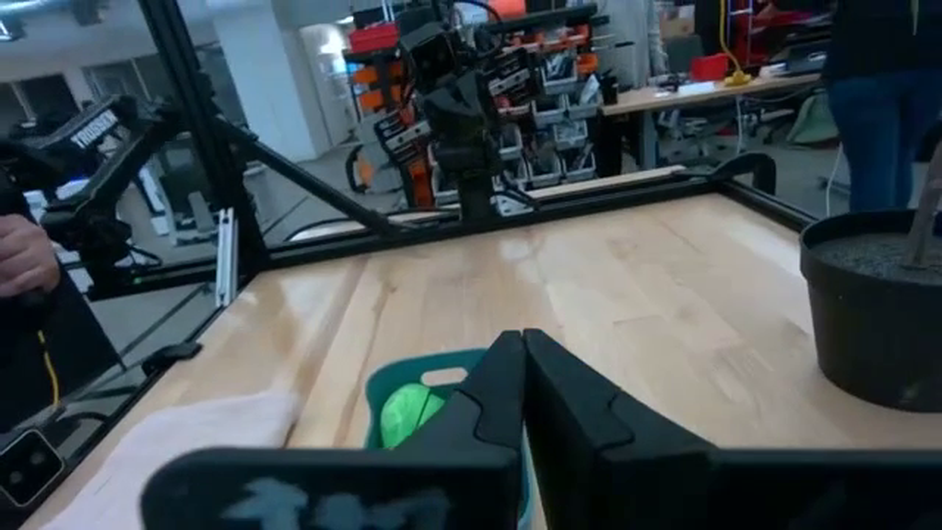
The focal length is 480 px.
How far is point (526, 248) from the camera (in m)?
0.643
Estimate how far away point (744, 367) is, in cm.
35.9
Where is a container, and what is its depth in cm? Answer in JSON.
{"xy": [875, 314], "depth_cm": 27.1}
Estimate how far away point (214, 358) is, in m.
0.513
